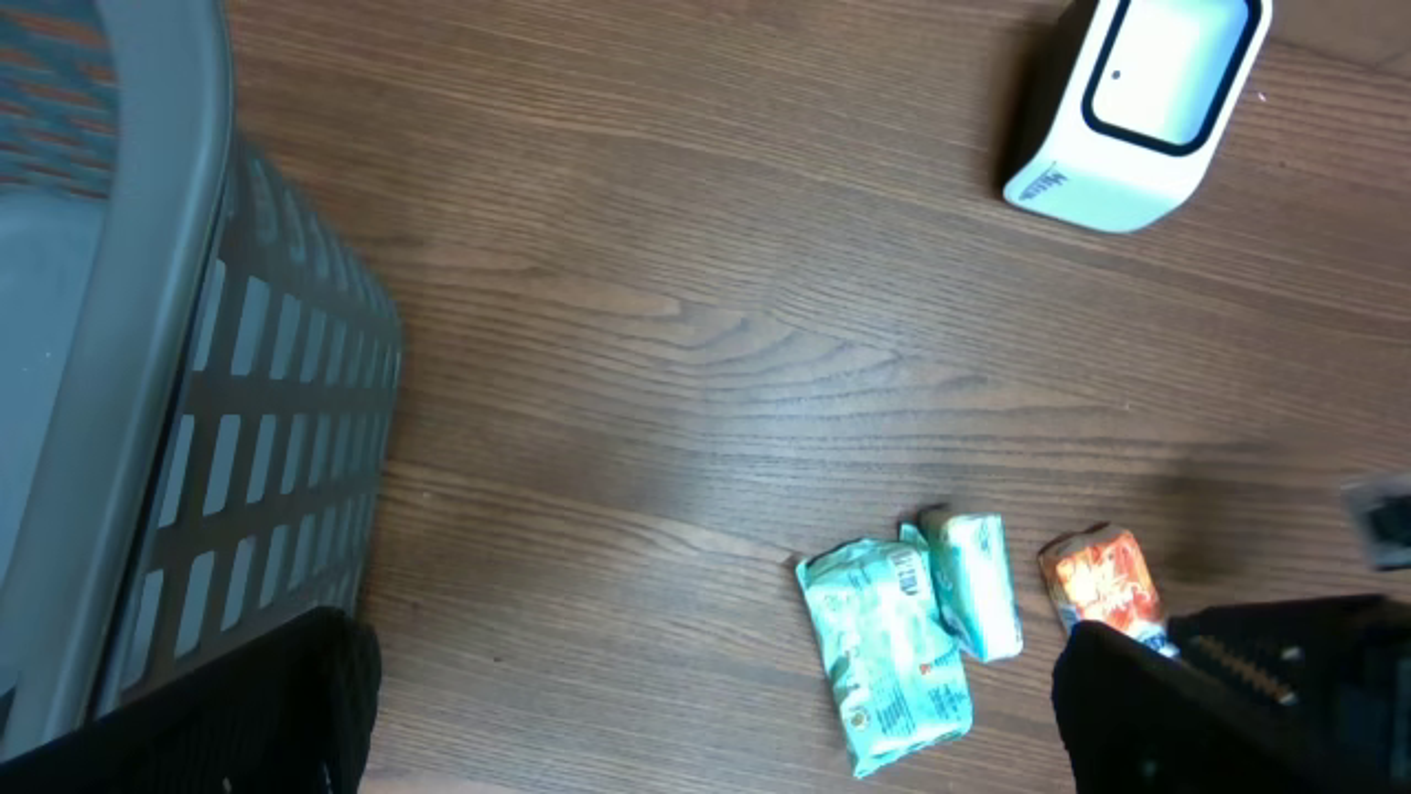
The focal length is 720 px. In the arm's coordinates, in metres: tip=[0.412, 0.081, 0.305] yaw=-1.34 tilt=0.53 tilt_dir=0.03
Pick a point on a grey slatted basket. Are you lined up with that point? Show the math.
Grey slatted basket: pixel (184, 422)
Spot straight below the gripper: (642, 491)
Gap right in the image ≈ -0.111 m
Gap up in the image ≈ 0.031 m
Image right, in the arm's axes = (cos(yaw), sin(yaw)) = (cos(-1.34), sin(-1.34)) = (0.229, -0.973)
Image up, in the arm's axes = (-sin(yaw), cos(yaw)) = (0.973, 0.229)
Move = gap right · image right + gap up · image up = -0.111 · (0.229, -0.973) + 0.031 · (0.973, 0.229) = (0.005, 0.115) m
New position = tip + move = (0.412, 0.081) + (0.005, 0.115) = (0.417, 0.196) m
Length of the move = √(0.005² + 0.115²) = 0.115 m
Lined up (within 0.02 m)? 0.115 ≥ 0.02, so no
